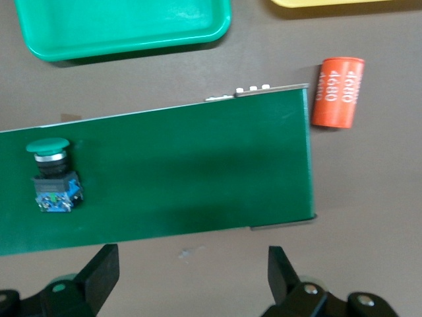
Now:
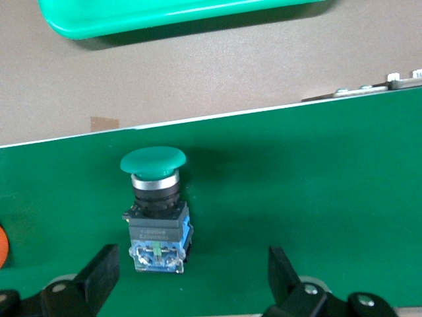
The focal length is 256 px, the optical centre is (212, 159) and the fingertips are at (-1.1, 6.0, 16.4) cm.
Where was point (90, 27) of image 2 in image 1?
[57, 54]
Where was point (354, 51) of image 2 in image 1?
[235, 71]
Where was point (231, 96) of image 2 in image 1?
[158, 99]
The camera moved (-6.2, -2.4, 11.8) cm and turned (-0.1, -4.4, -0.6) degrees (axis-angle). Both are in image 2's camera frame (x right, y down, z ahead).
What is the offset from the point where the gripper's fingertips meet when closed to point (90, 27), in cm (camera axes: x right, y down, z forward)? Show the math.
Match in image 1: (57, 54)
Lens distortion: small
With the camera's turn undone = (57, 54) rotated by (0.1, 4.4, 0.6) degrees = (84, 56)
Disparity in y = 56 - 27 = 29 px
Pixels from centre = 56 - 159 = -103 px
Depth = (focal length * move down - pixels from centre * move ahead) / disparity = (256 * (-2.4) - (-103) * 11.8) / 29 = (-614.4 - (-1215.4)) / 29 = 601 / 29 = 20.7 cm
Right of the camera: about -10.1 cm
Down from the camera: about -10.8 cm
Offset = (right, down, depth) - fingertips = (-10.1, -10.8, 20.7) - (-1.1, 6.0, 16.4) = (-9.0, -16.8, 4.3) cm
Would the fingertips close on that exact spot? no
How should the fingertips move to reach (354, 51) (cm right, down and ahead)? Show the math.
Match in image 1: (235, 71)
Lens distortion: small
With the camera's turn undone = (235, 71) rotated by (0.1, 4.4, 0.6) degrees = (256, 70)
Disparity in x = 256 - 354 = -98 px
Pixels from centre = 256 - 212 = 44 px
Depth = (focal length * move right - pixels from centre * move ahead) / disparity = (256 * (-6.2) - 44 * 11.8) / (-98) = (-1587.2 - 519.2) / (-98) = -2106.4 / (-98) = 21.5 cm
Right of the camera = (x - centre x) * depth / focal length = (354 - 212) * 21.5 / 256 = 11.9 cm
Down from the camera = (y - centre y) * depth / focal length = (51 - 159) * 21.5 / 256 = -9.1 cm
Offset = (right, down, depth) - fingertips = (11.9, -9.1, 21.5) - (-1.1, 6.0, 16.4) = (13.0, -15.1, 5.1) cm
Would the fingertips close on that exact spot? no
